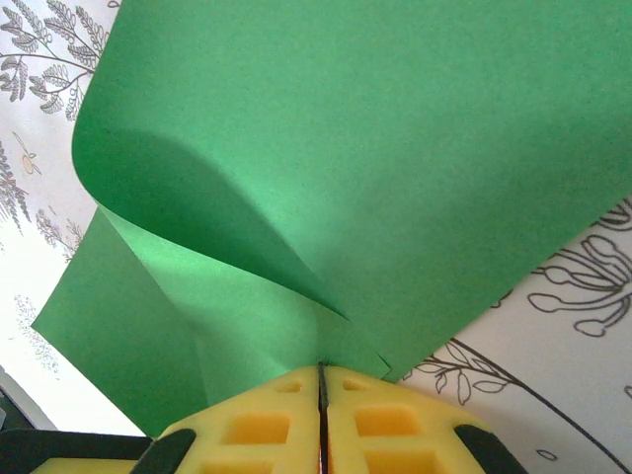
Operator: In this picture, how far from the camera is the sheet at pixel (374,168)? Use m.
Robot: It's 0.068 meters away.
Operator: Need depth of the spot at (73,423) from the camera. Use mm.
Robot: The depth is 247 millimeters.
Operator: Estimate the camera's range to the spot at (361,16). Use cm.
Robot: The depth is 6.1 centimeters.
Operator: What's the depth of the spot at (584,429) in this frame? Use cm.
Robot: The camera is 6.1 centimeters from the spot at (584,429).
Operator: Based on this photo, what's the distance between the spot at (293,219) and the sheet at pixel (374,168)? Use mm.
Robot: That's roughly 23 millimeters.
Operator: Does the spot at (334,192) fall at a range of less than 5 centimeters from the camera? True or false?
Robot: false
